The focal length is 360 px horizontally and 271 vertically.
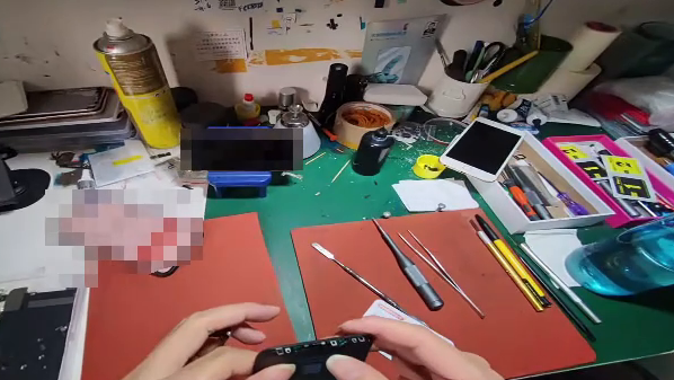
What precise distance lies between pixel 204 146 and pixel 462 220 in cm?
42.2

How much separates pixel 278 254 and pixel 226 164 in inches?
10.68

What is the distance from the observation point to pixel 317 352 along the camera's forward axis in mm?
215

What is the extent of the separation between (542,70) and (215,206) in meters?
0.57

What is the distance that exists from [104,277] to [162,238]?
79 millimetres

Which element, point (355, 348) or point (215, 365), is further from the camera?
point (355, 348)

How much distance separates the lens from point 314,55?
0.52 metres

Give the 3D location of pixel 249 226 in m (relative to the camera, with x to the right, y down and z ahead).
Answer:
(-0.110, 0.058, 0.434)

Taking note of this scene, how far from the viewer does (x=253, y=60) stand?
49.8 cm

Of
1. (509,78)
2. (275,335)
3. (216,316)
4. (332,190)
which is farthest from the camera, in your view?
(509,78)

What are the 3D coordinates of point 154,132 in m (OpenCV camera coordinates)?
(-0.256, -0.107, 0.464)

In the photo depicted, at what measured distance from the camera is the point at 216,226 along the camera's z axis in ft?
1.42

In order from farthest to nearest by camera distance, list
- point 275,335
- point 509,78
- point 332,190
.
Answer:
1. point 509,78
2. point 332,190
3. point 275,335

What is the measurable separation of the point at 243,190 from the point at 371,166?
18.1cm

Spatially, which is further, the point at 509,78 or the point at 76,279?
the point at 509,78

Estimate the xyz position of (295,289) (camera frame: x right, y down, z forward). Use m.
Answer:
(-0.047, 0.138, 0.389)

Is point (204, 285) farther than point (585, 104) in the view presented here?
No

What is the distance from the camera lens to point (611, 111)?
66.9 centimetres

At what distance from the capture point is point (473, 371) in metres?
0.21

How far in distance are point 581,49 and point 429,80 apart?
0.714 feet

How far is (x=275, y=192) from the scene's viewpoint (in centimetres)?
47.4

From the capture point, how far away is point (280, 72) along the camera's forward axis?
0.54 meters

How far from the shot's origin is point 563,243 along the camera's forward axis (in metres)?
0.50
